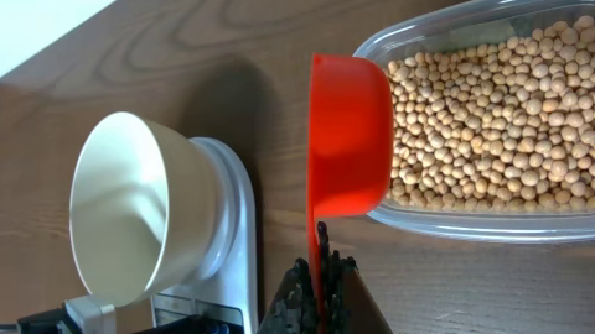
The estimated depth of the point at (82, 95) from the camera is 64.2cm.
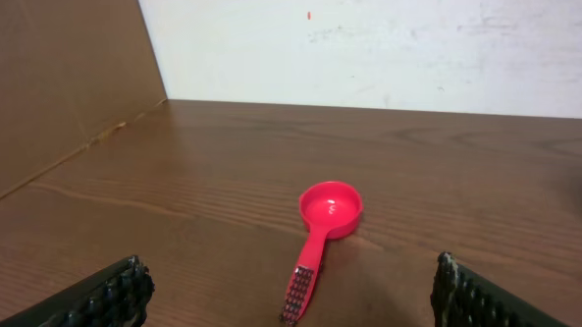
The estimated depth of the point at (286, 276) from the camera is 29.3cm.
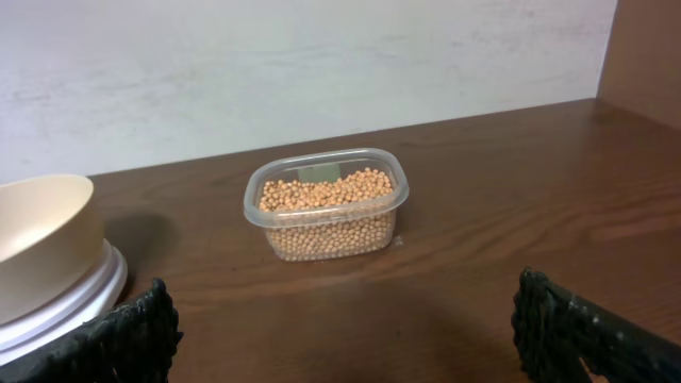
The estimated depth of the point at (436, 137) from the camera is 56.9cm.
